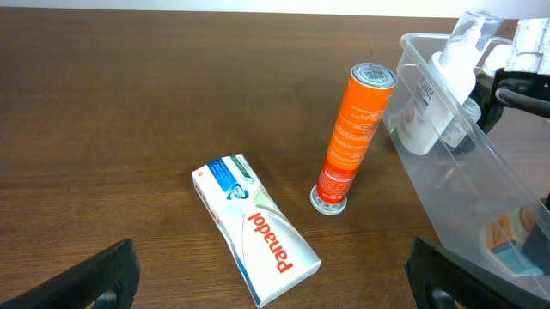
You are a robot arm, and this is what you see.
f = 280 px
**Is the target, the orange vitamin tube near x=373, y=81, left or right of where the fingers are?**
right

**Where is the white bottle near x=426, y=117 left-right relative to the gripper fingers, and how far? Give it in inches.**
right: 5.9 inches

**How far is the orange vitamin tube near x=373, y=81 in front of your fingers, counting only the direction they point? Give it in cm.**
approximately 9.2 centimeters

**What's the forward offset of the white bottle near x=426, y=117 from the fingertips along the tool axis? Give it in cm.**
approximately 19.5 centimeters

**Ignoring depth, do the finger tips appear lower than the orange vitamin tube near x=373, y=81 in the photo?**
yes

